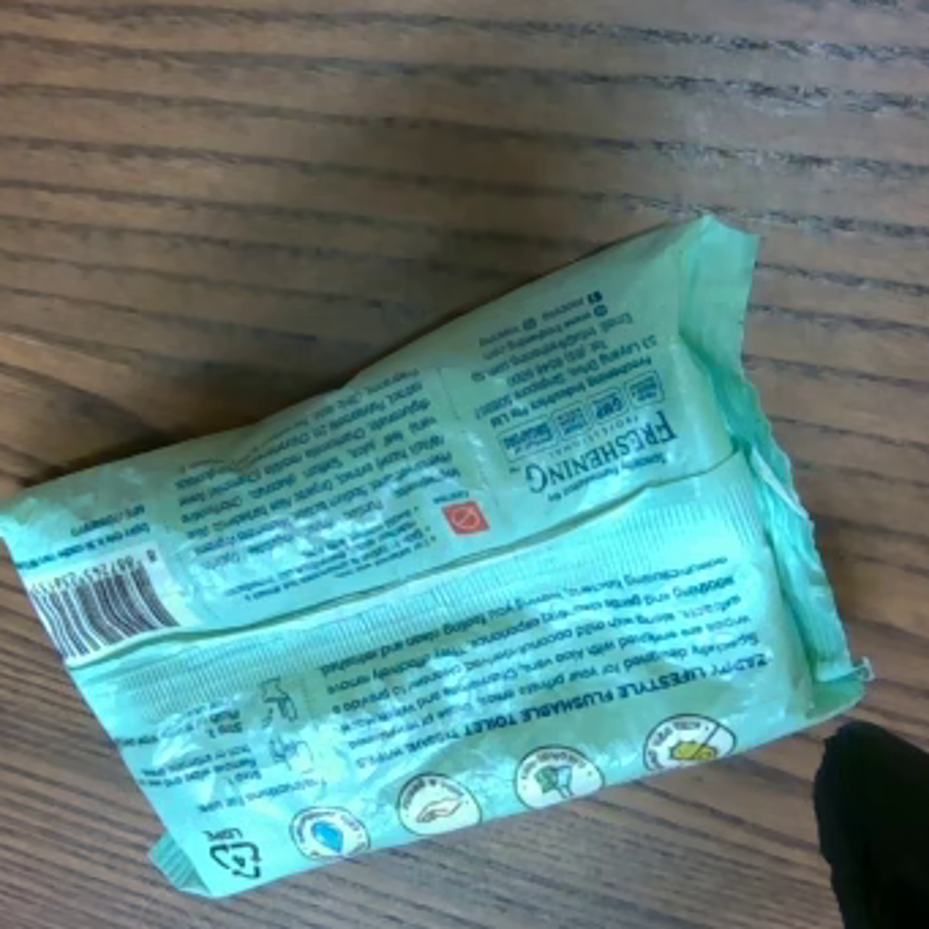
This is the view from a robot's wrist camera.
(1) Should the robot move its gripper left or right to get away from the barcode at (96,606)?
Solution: right
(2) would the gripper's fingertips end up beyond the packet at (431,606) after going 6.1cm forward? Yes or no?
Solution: yes
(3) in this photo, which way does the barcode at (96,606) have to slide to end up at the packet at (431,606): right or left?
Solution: right
